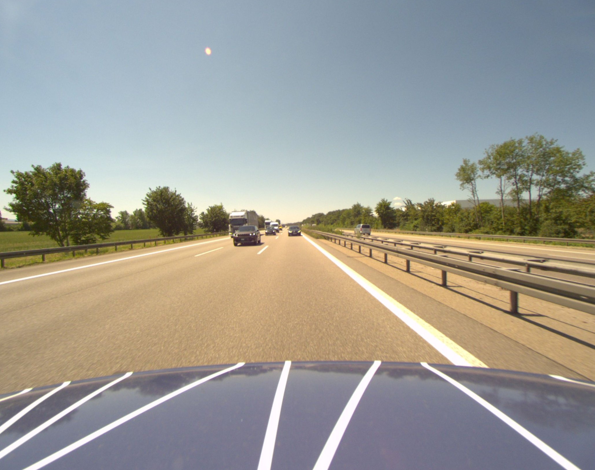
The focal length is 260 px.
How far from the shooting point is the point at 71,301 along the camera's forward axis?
6336mm

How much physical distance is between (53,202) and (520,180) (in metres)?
44.6

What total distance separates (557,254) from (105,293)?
76.7ft

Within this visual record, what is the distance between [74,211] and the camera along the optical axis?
24.1 m

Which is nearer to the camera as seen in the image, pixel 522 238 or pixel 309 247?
pixel 309 247

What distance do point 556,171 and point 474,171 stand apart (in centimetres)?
926

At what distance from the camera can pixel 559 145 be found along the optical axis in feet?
96.6

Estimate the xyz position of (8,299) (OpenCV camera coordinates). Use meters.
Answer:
(-7.50, 1.67, 6.62)

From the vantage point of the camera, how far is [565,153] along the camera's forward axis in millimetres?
27403

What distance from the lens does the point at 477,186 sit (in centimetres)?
3731

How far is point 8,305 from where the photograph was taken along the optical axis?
6.07 metres

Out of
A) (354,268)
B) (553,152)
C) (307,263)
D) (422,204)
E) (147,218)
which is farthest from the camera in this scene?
(422,204)

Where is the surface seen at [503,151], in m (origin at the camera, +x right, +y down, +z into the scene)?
(23.15, -9.45, 30.47)

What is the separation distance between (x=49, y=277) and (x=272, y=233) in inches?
1345

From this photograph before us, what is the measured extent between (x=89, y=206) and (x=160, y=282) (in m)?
22.8

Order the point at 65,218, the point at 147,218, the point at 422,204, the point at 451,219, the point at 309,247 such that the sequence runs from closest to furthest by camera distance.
the point at 309,247 < the point at 65,218 < the point at 147,218 < the point at 451,219 < the point at 422,204

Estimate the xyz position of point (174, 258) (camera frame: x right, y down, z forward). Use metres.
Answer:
(-6.99, 1.31, 14.77)

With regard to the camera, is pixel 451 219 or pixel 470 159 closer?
pixel 470 159

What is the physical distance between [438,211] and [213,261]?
45.6 metres

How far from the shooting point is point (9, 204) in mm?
18590

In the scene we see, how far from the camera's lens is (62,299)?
651 cm

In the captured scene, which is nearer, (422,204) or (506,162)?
(506,162)

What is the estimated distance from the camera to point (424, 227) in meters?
49.9
